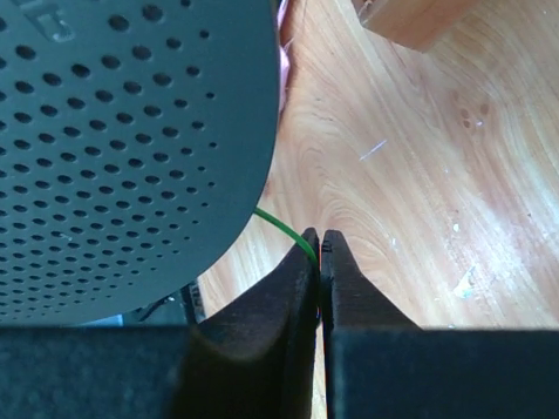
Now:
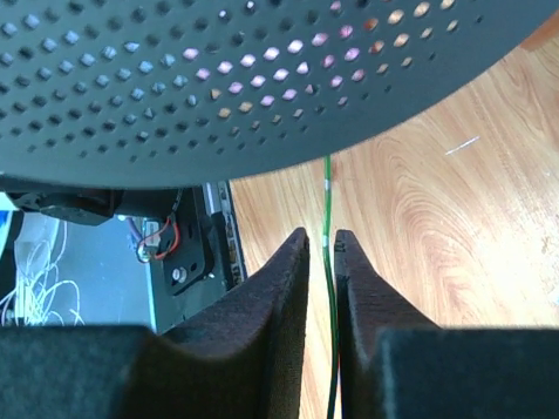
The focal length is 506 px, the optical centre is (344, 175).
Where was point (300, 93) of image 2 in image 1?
moved
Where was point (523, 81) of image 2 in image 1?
[419, 82]
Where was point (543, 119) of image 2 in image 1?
[438, 117]
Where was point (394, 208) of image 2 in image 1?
[319, 217]
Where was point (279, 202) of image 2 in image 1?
hidden
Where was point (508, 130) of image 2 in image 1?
[410, 131]
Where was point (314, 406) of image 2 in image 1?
out of view
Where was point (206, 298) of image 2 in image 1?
[169, 322]
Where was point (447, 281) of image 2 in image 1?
hidden
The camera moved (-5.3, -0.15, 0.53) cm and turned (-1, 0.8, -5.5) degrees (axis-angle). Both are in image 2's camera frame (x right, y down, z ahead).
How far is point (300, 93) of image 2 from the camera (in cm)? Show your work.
Match in image 1: it moved, so can't triangulate
Depth ~ 9.4 cm
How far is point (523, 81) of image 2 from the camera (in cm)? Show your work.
Match in image 1: (419, 82)
Lens distortion: small
With the camera's turn undone = (419, 82) rotated by (1, -0.8, 5.5) degrees = (421, 80)
Shift in x = 421 - 523 = -102 px
Pixels from centre = 421 - 344 = 77 px
Depth = (focal length * move right - pixels from centre * move ahead) / shift = (506 * (-5.3) - 77 * 0.53) / (-102) = (-2681.8 - 40.81) / (-102) = -2722.61 / (-102) = 26.7 cm
